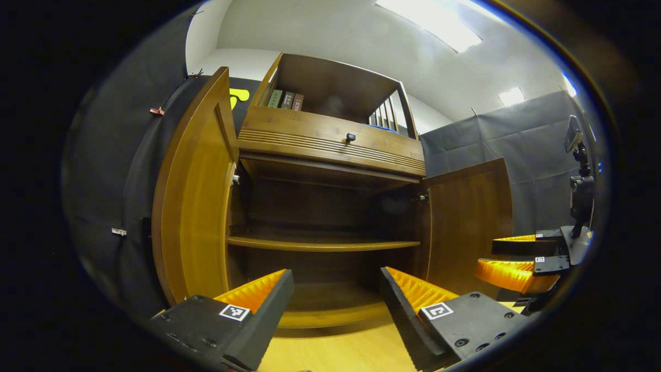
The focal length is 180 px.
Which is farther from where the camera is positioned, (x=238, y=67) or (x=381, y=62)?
(x=381, y=62)

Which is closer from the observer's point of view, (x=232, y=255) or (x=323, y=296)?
(x=232, y=255)

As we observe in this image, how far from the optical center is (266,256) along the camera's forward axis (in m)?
0.650

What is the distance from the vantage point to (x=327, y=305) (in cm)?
50.6

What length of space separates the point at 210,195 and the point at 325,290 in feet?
2.235

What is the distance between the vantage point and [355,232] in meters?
0.799

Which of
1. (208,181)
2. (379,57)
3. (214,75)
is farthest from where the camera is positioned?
(379,57)

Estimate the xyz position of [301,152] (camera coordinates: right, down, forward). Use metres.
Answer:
(-0.072, -0.094, 0.422)

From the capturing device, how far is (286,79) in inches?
28.47

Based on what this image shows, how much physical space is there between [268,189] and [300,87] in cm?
61.1

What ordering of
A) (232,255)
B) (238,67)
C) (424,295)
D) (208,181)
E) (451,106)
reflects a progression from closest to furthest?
(424,295) < (208,181) < (232,255) < (238,67) < (451,106)

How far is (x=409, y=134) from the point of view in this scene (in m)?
0.626

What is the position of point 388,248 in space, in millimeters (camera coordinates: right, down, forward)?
(157, 193, 440)

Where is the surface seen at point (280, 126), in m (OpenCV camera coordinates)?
(-0.130, -0.177, 0.425)

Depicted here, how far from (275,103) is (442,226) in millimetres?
827

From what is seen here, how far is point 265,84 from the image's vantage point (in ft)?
1.619

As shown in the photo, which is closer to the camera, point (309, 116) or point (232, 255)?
point (232, 255)

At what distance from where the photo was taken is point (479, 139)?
3.086 feet

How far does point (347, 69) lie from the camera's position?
660mm

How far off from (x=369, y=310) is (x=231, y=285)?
0.456m

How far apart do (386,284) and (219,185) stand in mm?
293

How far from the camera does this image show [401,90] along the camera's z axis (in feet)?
2.285

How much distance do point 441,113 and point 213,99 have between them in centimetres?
311.1
